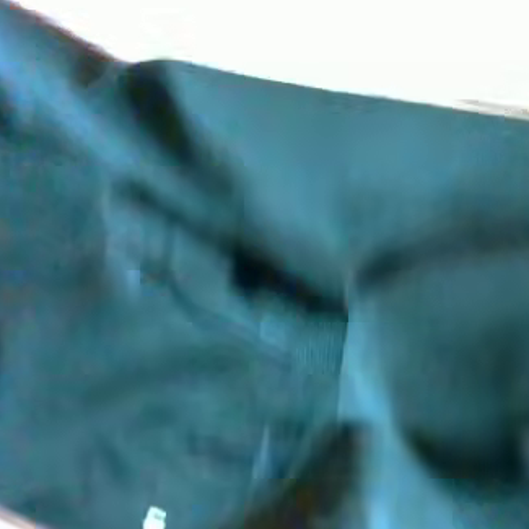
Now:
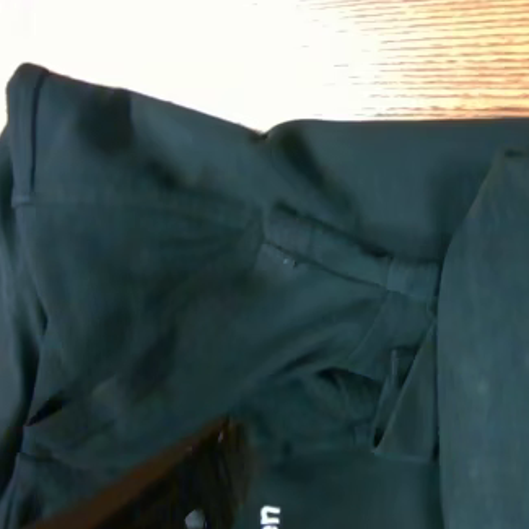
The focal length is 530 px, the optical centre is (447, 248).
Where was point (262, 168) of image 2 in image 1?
[102, 121]
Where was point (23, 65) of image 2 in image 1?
out of view
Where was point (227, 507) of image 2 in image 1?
on the gripper
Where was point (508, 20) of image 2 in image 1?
out of view
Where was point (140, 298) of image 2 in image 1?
out of view
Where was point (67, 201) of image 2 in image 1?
out of view
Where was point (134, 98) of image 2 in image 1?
out of view
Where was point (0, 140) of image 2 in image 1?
out of view
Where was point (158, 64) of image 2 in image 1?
out of view
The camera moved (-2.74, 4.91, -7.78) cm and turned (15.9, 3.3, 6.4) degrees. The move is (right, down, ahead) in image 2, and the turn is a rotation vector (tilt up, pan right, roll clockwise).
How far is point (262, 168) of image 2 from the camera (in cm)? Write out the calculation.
Match in image 1: (102, 121)
Lens distortion: small
Corrected for the turn = (102, 121) rotated by (-15.9, -3.3, -6.4) degrees = (59, 310)
Shift in x = 59 - 262 = -203 px
Pixels from centre = 59 - 447 = -388 px
Depth = (focal length × move right - pixels from centre × move ahead) / shift = (530 × (-2.74) - (-388) × (-7.78)) / (-203) = (-1452.2 - 3018.64) / (-203) = -4470.84 / (-203) = 22.0 cm
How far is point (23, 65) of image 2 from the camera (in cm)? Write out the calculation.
Match in image 1: out of view, so can't triangulate
Depth ≈ 23.1 cm
